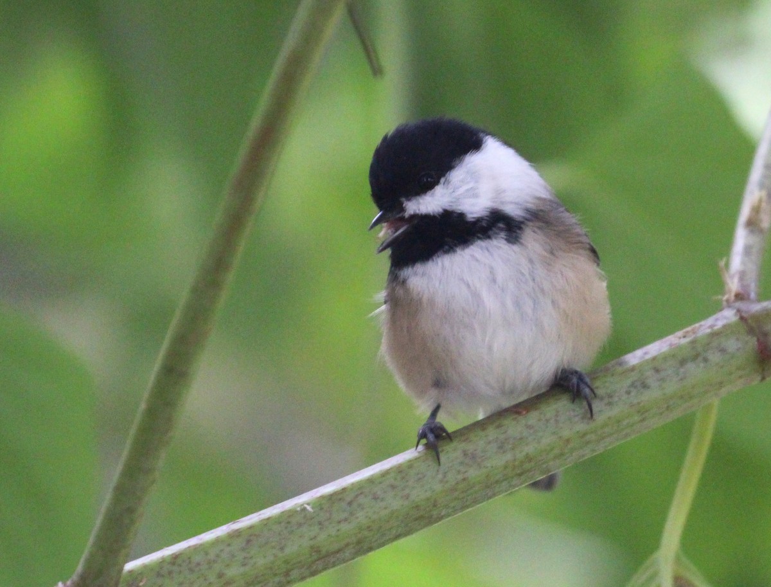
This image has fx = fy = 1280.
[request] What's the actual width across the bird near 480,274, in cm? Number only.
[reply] 4.9
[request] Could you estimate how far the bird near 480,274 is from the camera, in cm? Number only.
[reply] 27.3
